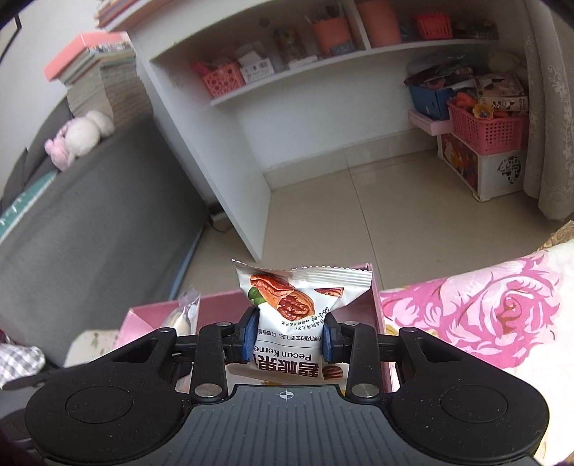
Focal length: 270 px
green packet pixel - Green packet not found
